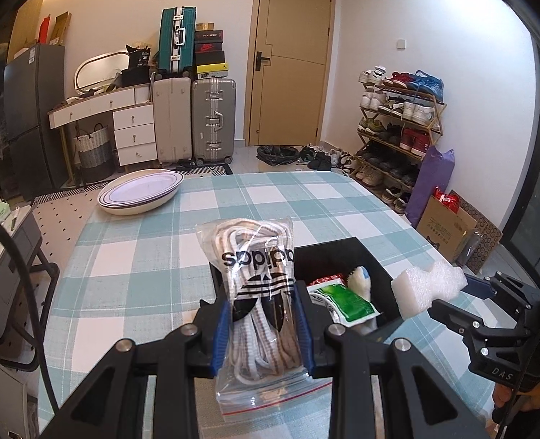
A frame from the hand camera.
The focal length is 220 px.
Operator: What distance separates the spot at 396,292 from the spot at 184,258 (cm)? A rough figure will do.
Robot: 27 centimeters
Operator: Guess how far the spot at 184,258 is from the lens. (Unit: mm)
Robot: 303 millimeters
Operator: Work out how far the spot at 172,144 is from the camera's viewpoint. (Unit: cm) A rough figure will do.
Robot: 160 centimeters
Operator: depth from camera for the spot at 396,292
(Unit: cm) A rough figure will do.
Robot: 15 centimeters
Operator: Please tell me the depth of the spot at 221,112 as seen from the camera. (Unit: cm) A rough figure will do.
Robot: 157 centimeters
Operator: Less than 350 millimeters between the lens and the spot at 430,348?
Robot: yes
